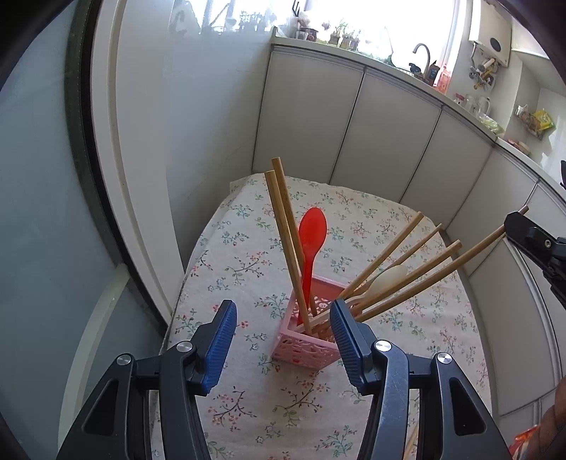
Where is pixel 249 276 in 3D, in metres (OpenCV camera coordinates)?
(-0.055, 0.043, 0.341)

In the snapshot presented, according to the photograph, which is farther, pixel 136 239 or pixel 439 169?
pixel 439 169

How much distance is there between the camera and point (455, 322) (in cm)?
33.7

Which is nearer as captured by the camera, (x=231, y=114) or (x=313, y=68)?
(x=231, y=114)

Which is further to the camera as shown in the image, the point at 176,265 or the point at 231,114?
the point at 231,114

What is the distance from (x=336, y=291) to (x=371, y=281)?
0.042m

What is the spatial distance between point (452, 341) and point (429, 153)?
909 mm

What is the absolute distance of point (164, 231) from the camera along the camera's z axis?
209mm

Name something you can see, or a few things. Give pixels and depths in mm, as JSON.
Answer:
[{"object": "counter", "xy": [248, 255], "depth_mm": 369}, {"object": "pink lattice basket", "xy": [304, 349], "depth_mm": 208}]

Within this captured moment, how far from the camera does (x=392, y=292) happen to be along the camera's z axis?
0.609 ft

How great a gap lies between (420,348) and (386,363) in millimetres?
329

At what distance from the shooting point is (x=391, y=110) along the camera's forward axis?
73.3cm

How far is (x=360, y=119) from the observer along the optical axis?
79.8 cm

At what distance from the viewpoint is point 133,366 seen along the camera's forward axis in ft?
0.192

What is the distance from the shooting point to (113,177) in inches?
4.26

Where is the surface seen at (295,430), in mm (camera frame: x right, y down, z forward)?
(14, 216, 193)

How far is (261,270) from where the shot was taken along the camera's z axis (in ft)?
1.158

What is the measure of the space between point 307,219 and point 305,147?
871 millimetres
